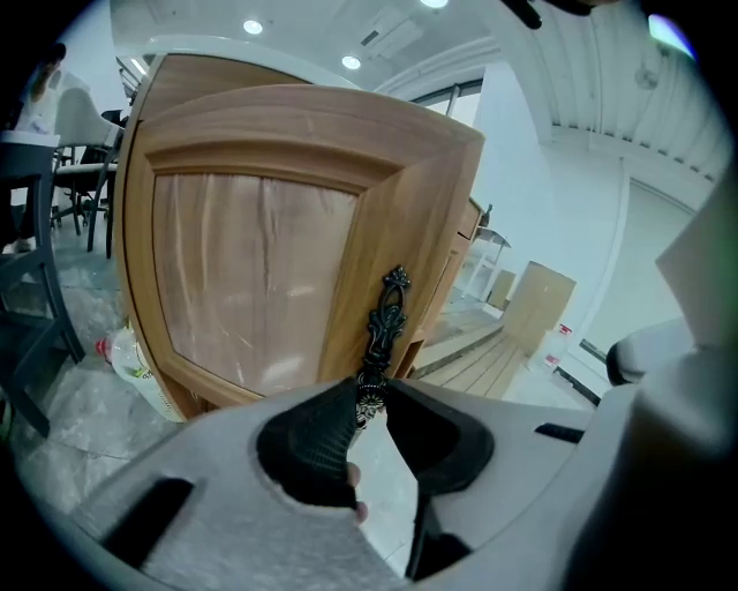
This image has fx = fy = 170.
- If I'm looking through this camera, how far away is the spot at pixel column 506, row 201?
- 175.9 cm
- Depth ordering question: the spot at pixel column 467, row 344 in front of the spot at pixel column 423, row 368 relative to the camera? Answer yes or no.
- no
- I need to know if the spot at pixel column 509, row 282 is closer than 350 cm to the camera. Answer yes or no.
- yes
